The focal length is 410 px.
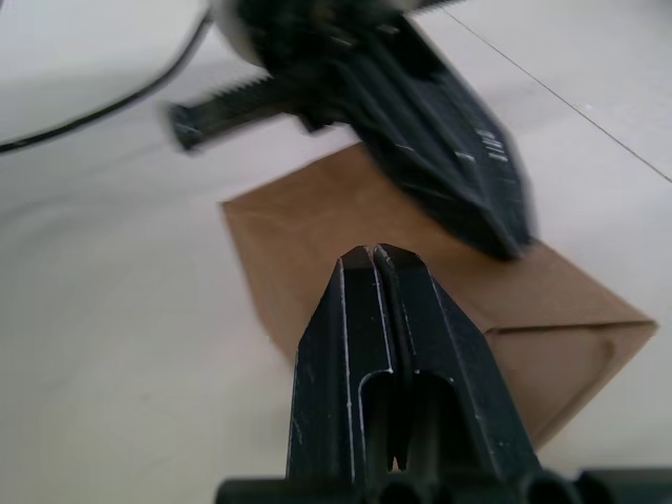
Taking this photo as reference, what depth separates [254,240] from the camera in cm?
11.9

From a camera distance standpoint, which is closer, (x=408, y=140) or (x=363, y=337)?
(x=363, y=337)

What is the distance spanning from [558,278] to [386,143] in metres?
0.055

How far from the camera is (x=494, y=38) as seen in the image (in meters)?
0.306

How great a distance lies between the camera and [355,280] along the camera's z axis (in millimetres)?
76

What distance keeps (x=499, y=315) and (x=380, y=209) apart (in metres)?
0.045

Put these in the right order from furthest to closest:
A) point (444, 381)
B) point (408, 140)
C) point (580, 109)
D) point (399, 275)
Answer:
point (580, 109)
point (408, 140)
point (399, 275)
point (444, 381)

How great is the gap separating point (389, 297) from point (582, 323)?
1.96 inches

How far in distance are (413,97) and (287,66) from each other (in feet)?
0.142

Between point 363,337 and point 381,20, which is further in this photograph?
point 381,20

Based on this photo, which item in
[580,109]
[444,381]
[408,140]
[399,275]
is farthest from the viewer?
[580,109]

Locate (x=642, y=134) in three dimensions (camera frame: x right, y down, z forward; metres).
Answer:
(0.172, -0.063, 0.228)

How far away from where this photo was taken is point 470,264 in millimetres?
105

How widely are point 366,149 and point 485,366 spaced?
8.1 cm

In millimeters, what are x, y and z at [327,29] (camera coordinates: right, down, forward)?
(-2, -59, 112)

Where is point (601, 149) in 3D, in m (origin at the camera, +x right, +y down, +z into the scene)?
(0.145, -0.054, 0.222)

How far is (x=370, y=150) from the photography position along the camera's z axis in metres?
0.124

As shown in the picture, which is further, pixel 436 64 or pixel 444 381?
pixel 436 64

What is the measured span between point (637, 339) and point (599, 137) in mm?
180

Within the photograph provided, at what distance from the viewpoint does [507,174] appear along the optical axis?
104 millimetres

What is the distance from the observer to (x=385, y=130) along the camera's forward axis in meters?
0.108

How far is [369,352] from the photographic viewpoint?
61 mm

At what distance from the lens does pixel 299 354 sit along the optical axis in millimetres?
66
